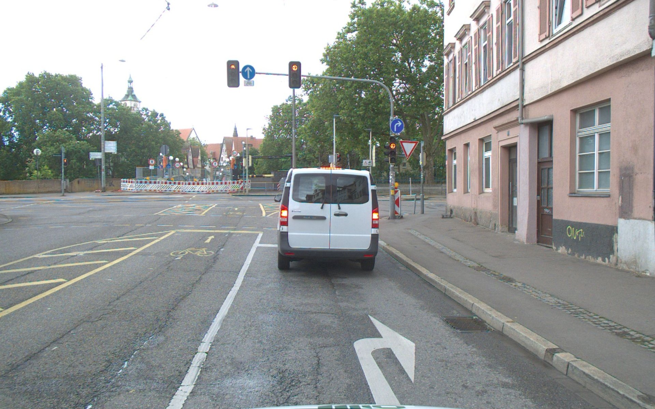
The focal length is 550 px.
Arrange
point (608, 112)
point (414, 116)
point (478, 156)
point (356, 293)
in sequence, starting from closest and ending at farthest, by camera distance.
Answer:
point (356, 293) → point (608, 112) → point (478, 156) → point (414, 116)

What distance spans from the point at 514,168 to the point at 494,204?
1.51m

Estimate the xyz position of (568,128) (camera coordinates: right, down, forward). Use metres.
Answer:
(5.35, -1.58, 12.52)

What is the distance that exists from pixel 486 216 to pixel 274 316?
1311cm

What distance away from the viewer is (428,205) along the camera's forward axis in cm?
3233

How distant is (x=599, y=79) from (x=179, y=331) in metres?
9.51

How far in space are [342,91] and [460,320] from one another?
42.9m

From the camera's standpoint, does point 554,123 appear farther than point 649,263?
Yes

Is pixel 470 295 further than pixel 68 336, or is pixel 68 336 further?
pixel 470 295

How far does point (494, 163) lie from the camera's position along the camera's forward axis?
17572 millimetres

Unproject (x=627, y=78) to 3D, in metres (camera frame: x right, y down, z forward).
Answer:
(5.47, -2.18, 10.24)

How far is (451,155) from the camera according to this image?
24.4m

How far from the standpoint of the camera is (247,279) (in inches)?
377

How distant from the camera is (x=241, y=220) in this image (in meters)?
21.7

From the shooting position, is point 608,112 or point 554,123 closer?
point 608,112

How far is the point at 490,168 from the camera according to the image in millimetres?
18814

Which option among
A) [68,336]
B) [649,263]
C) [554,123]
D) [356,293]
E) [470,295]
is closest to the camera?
[68,336]

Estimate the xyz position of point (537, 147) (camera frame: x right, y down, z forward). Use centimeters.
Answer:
(538, -135, 1449)

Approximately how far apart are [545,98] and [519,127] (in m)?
1.84

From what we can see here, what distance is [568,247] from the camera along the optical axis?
12585 millimetres

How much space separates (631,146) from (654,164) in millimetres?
736

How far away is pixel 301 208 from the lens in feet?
31.6

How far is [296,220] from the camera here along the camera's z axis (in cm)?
968
